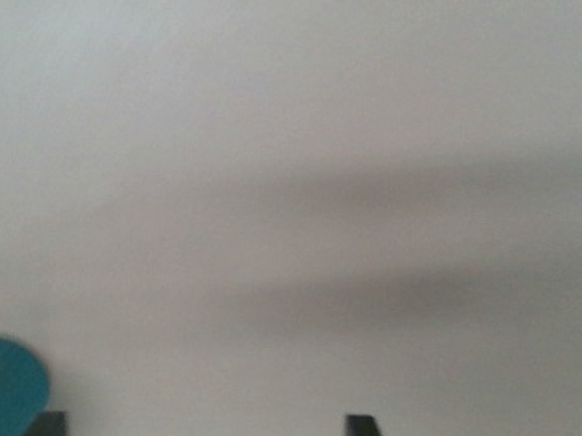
[request] Along the viewing direction, how far away is the spot at pixel 50,254 in cm? Roughly is fine.
[reply] About 41 centimetres
[request] If I'm looking through this camera, how far away is the spot at pixel 199,391 in cm? Roughly is fine.
[reply] About 44 centimetres
[request] Tell me if the spot at pixel 555,412 is beyond 100 centimetres from the camera.
[reply] No
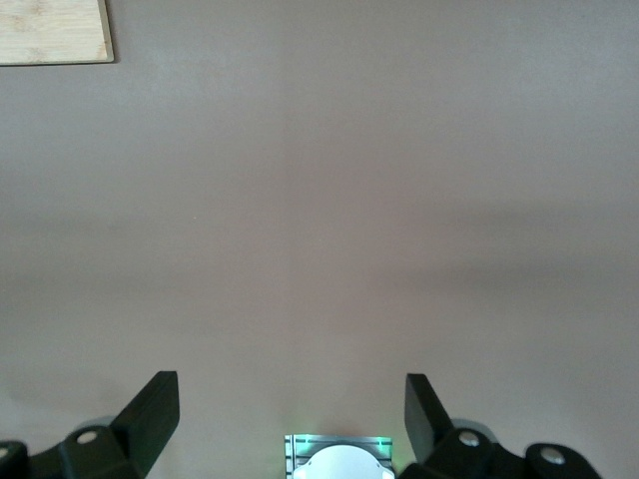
[request] Along the viewing direction, how far away is the spot at pixel 134,19 in cm? Roughly is fine.
[reply] About 51 centimetres
[request] If I'm looking through this camera, how far away is the spot at pixel 579,141 in cm? Roughly is fine.
[reply] About 53 centimetres
[request] Tell me if the spot at pixel 309,135 is beyond 25 centimetres from the camera.
[reply] Yes
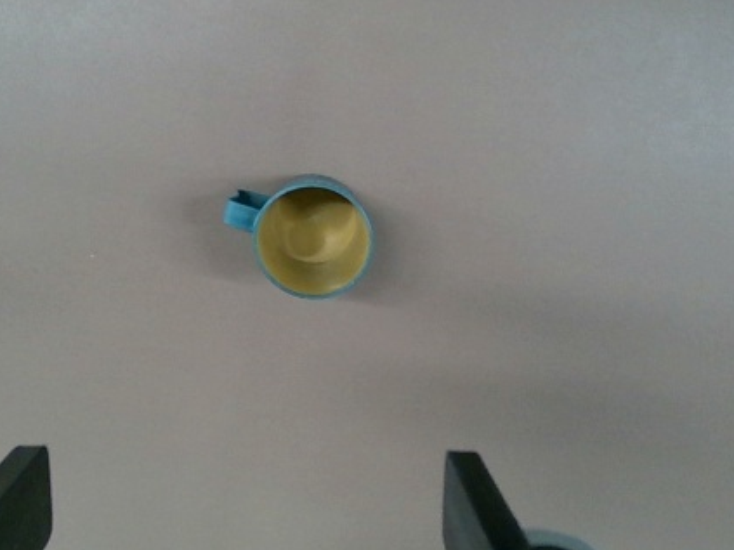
[request] Along the viewing direction, how far away is the spot at pixel 462,56 in cm? Roughly is fine.
[reply] About 53 centimetres
[request] If I'm looking through this camera, how far away is the spot at pixel 235,59 in cm? Roughly is fine.
[reply] About 52 centimetres
[request] Tell me if the spot at pixel 255,129 is beyond 22 centimetres from the camera.
[reply] Yes
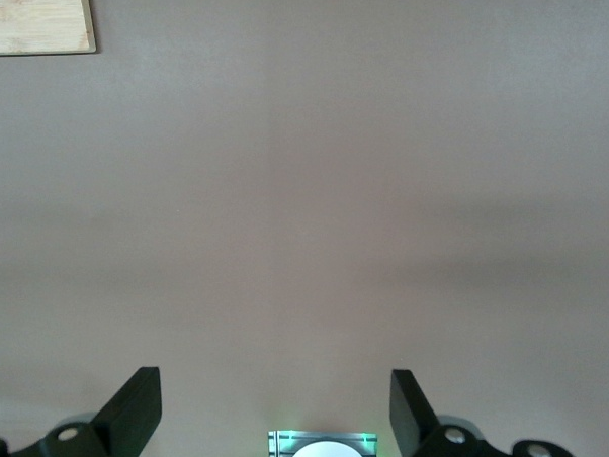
[request] Along the viewing direction, how far away is the spot at pixel 461,191 in cm? Roughly is fine.
[reply] About 56 centimetres
[request] If I'm looking through this camera, how far away is the spot at pixel 421,432 in cm? Roughly is fine.
[reply] About 11 centimetres
[request] Tell me if the spot at pixel 96,304 is beyond 100 centimetres from the camera.
[reply] No
